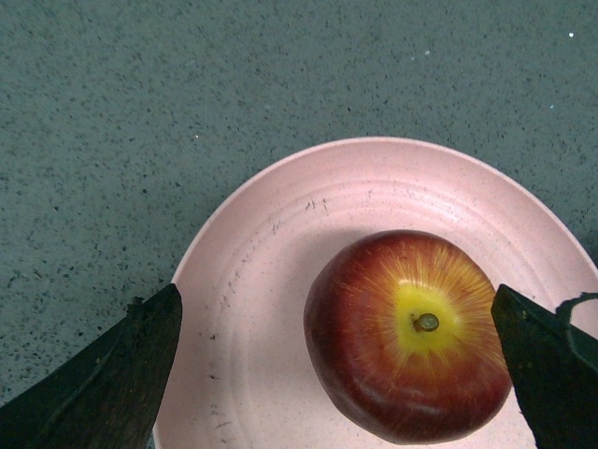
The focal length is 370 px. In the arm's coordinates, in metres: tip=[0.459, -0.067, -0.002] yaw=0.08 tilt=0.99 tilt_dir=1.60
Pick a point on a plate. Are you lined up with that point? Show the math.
Plate: at (244, 390)
Where the gripper would land if it went straight down: (318, 323)
Error right in the image ≈ -0.027 m
Error up in the image ≈ -0.019 m
Image right, in the arm's axes = (cos(yaw), sin(yaw)) = (cos(0.08), sin(0.08)) = (0.997, 0.080)
Image up, in the arm's axes = (-sin(yaw), cos(yaw)) = (-0.080, 0.997)
Move = error right × image right + error up × image up = -0.027 × (0.997, 0.080) + (-0.019) × (-0.080, 0.997) = (-0.025, -0.021) m
Target = tip + move = (0.459, -0.067) + (-0.025, -0.021) = (0.434, -0.088) m
Length of the move = √((-0.025)² + (-0.021)²) = 0.033 m
Lined up (within 0.02 m)? 0.033 ≥ 0.02, so no
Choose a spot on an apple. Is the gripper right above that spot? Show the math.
Apple: at (402, 337)
Where the gripper would land if it went straight down: (318, 323)
Error right in the image ≈ 0.027 m
Error up in the image ≈ -0.005 m
Image right, in the arm's axes = (cos(yaw), sin(yaw)) = (cos(0.08), sin(0.08)) = (0.997, 0.080)
Image up, in the arm's axes = (-sin(yaw), cos(yaw)) = (-0.080, 0.997)
Move = error right × image right + error up × image up = 0.027 × (0.997, 0.080) + (-0.005) × (-0.080, 0.997) = (0.027, -0.003) m
Target = tip + move = (0.459, -0.067) + (0.027, -0.003) = (0.486, -0.070) m
Length of the move = √(0.027² + (-0.003)²) = 0.027 m
Lined up (within 0.02 m)? 0.027 ≥ 0.02, so no
